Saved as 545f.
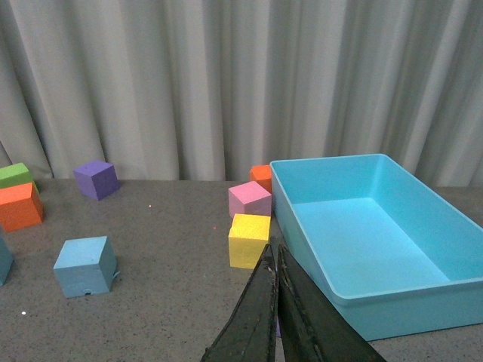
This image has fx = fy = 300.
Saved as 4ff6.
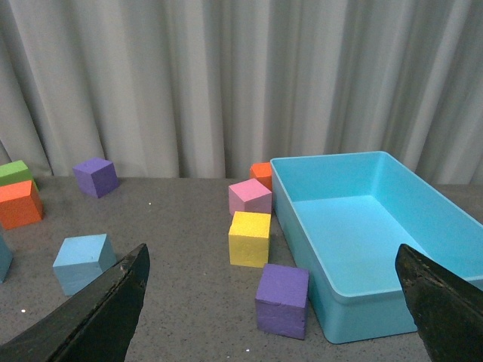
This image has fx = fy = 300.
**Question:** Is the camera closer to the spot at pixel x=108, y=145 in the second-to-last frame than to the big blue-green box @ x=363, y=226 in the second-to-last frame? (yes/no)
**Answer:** no

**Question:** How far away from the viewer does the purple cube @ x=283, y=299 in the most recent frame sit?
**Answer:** approx. 344 millimetres

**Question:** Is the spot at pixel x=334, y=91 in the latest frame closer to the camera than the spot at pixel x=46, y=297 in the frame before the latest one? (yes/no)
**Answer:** no

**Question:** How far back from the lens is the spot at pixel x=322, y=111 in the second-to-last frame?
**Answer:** approx. 645 millimetres

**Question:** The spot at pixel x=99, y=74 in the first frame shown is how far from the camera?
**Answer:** approx. 628 millimetres

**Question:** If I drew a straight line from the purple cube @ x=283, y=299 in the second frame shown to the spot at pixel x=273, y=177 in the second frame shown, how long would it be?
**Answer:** approx. 258 millimetres

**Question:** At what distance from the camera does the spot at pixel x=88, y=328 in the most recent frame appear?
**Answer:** approx. 66 millimetres

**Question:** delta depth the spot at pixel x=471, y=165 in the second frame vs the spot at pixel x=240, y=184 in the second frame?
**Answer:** approx. 103 millimetres

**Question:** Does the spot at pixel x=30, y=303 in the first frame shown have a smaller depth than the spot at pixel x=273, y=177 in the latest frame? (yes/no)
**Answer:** yes

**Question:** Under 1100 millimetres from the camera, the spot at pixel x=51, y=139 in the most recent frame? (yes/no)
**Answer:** yes

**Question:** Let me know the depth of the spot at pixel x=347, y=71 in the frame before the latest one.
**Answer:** approx. 632 millimetres

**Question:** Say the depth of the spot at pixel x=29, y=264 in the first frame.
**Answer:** approx. 485 millimetres

